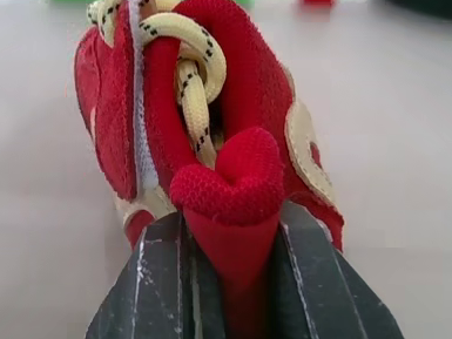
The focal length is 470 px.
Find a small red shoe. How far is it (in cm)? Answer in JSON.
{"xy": [201, 131], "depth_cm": 9.4}
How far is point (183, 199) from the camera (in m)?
0.071
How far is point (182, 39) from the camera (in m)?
0.096
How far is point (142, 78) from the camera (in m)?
0.098
